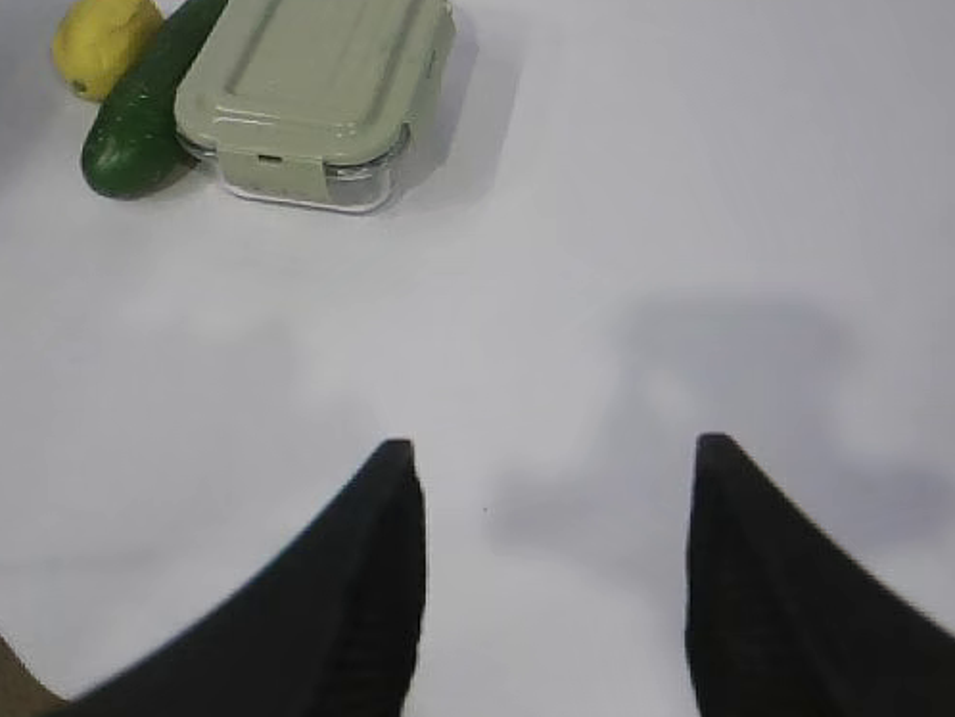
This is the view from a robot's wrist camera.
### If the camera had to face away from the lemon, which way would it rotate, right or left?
Right

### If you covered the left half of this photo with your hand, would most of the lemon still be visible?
No

